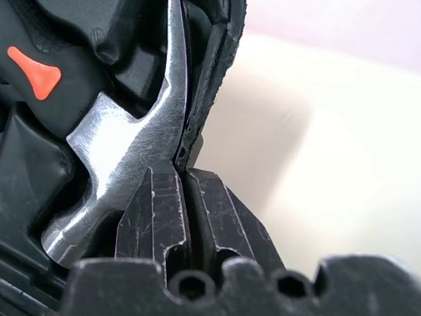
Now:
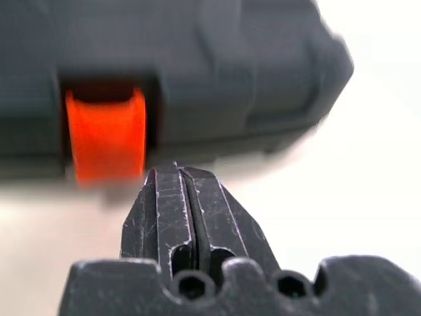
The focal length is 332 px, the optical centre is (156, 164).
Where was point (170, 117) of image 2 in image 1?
out of view
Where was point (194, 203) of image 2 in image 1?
on the gripper
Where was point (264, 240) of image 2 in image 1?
on the gripper
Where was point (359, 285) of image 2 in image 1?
on the gripper
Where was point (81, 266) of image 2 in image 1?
on the gripper
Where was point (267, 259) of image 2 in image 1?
on the gripper
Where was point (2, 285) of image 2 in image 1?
out of view
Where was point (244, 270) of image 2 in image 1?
on the gripper
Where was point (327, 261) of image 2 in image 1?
on the gripper
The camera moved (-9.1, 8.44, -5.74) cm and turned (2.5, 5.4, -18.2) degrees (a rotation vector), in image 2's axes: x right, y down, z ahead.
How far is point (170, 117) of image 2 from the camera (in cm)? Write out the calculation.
Match in image 1: out of view, so can't triangulate
Depth by eye ≈ 12.5 cm
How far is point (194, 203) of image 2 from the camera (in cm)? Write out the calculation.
Match in image 1: it moves with the camera, so can't triangulate
Depth by eye ≈ 7.4 cm
